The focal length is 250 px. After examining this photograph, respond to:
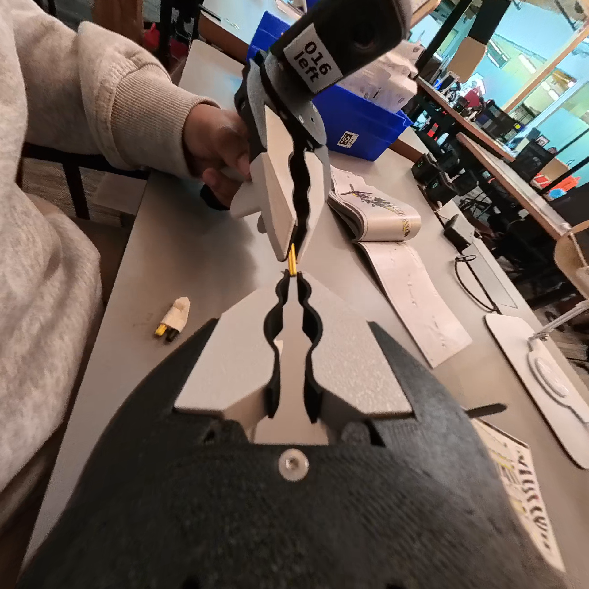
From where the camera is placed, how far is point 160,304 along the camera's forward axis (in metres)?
0.186

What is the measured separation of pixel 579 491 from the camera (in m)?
0.291

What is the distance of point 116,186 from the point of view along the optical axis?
2.910ft

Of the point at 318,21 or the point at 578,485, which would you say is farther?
the point at 578,485

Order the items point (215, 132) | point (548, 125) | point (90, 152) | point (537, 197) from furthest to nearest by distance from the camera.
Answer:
1. point (548, 125)
2. point (537, 197)
3. point (90, 152)
4. point (215, 132)

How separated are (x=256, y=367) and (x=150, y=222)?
20.5 centimetres

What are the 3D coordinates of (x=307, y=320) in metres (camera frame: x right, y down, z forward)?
(0.005, 0.011, 0.106)

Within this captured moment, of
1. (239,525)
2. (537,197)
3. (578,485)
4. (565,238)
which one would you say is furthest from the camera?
(537,197)

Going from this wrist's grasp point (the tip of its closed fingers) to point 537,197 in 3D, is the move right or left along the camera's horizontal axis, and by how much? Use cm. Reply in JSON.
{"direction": "right", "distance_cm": 182.6}

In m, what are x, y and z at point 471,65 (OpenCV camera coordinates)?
(1.443, -1.872, 2.020)

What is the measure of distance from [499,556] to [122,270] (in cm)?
22.7

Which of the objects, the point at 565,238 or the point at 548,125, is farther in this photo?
the point at 548,125

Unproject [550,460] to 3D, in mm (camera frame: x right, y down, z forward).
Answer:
(308, 200, 297)

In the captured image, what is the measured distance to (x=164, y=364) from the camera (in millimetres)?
76

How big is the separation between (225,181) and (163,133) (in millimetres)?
65

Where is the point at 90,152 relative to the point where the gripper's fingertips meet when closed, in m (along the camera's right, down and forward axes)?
(-0.204, -0.128, 0.094)

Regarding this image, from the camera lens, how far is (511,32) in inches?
182.01

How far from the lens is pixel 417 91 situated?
96.36 inches

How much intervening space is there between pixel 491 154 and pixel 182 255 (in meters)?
2.907

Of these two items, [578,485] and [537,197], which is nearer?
[578,485]

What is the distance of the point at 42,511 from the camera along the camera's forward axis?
0.112 meters

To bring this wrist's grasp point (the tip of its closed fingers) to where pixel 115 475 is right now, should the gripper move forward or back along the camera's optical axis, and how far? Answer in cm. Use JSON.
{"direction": "back", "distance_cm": 10.1}

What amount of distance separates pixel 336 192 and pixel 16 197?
35.5cm

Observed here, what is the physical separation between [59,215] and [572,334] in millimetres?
4318

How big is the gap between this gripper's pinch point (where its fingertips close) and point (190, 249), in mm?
123

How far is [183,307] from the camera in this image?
186mm

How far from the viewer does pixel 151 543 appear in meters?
0.040
